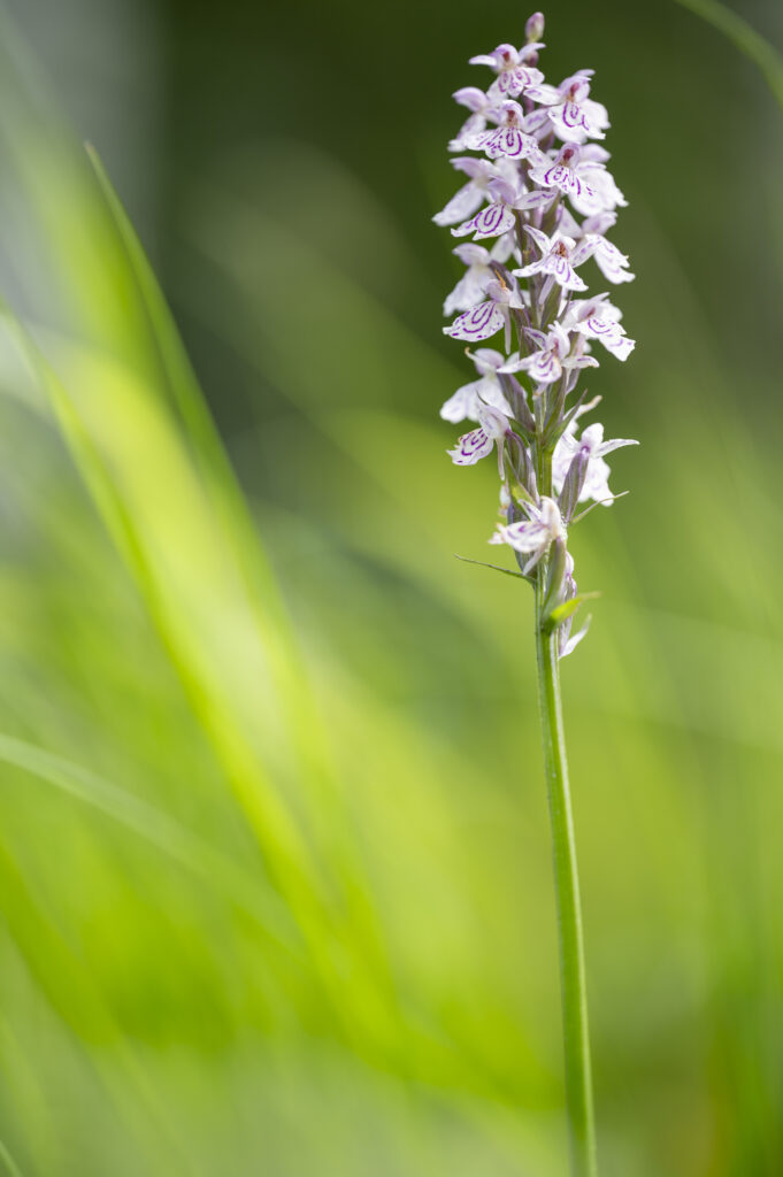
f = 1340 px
greater camera distance (point <4, 912>, point <501, 424>)	point <4, 912>
the individual orchid floret at <503, 207> observed depth	17 centimetres
the orchid flower spike at <532, 295> → the individual orchid floret at <503, 207> length	1 centimetre
closer one (point <343, 1010>, point <530, 501>)	point <530, 501>
